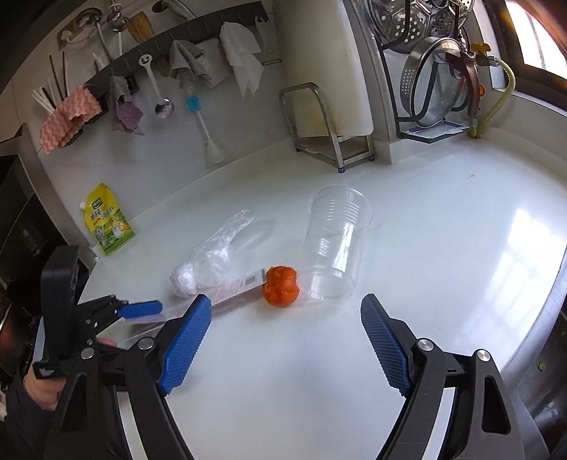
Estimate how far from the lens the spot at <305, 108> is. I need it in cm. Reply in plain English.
The spot at <305, 108> is at a depth of 39.6 cm.
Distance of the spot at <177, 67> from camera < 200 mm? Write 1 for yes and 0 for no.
0
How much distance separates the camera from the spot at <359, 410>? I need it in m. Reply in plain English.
The z-distance from the camera to the spot at <359, 410> is 0.108 m.
